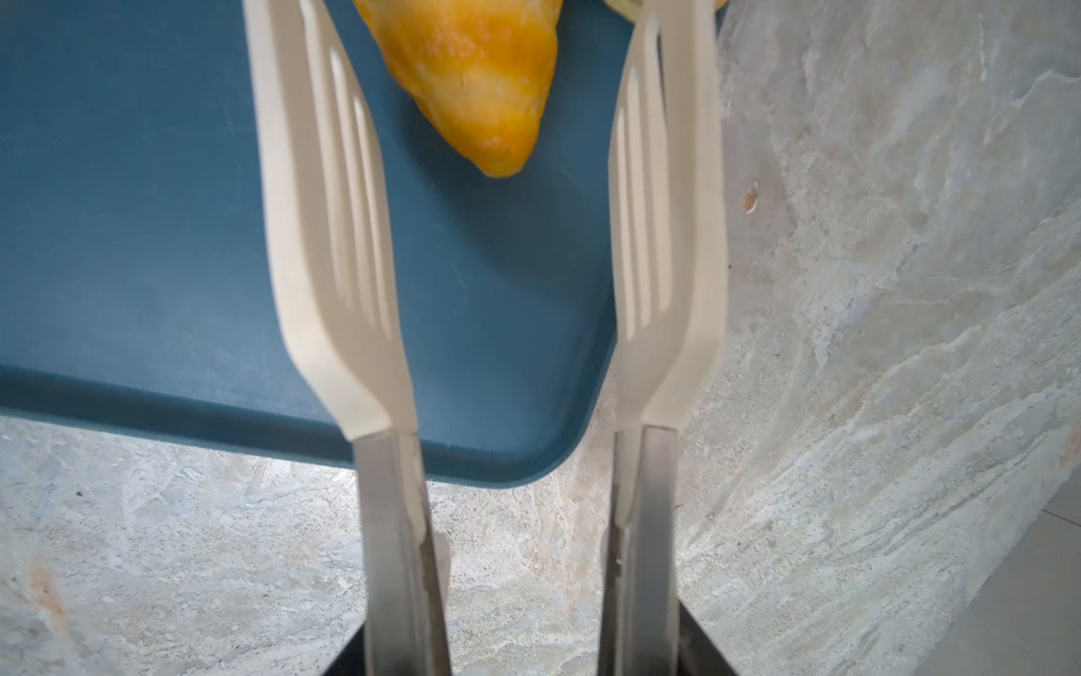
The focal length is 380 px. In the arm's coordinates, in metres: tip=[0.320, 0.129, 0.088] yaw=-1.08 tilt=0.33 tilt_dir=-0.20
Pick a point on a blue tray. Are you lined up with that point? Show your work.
Blue tray: at (141, 339)
Going straight down, the gripper lands at: (481, 456)
Gap right in the image ≈ -0.111 m
Gap up in the image ≈ 0.051 m
Image right, in the arm's axes = (cos(yaw), sin(yaw)) = (cos(-1.08), sin(-1.08)) = (0.471, -0.882)
Image up, in the arm's axes = (-sin(yaw), cos(yaw)) = (0.882, 0.471)
Move = gap right * image right + gap up * image up = -0.111 * (0.471, -0.882) + 0.051 * (0.882, 0.471) = (-0.007, 0.122) m
Goal = tip + move = (0.320, 0.129) + (-0.007, 0.122) = (0.313, 0.251) m
Distance to move = sqrt((-0.007)^2 + 0.122^2) = 0.122 m
Lined up (within 0.02 m)? 0.122 >= 0.02, so no
